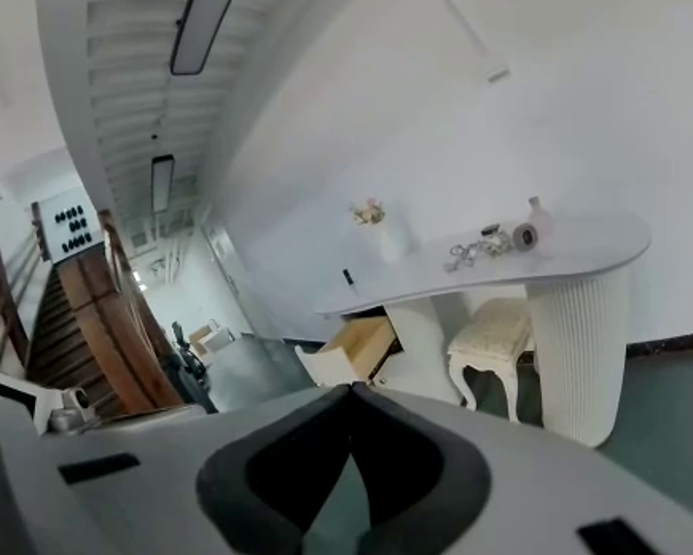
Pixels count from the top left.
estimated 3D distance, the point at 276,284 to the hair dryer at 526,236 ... 7.6 ft
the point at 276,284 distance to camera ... 8.2 ft
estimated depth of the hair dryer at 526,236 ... 1.7 ft
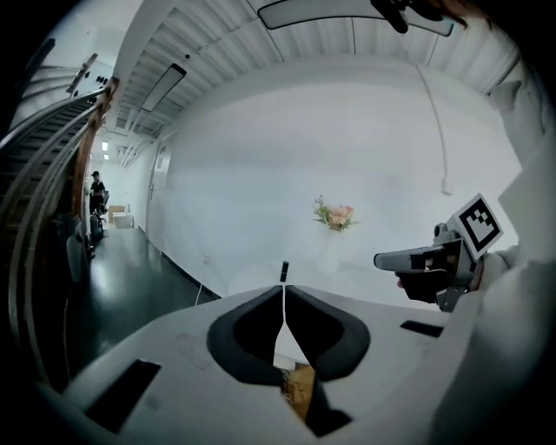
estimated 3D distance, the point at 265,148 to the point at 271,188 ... 1.1 ft
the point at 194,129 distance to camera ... 4.4 ft
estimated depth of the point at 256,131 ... 3.1 ft
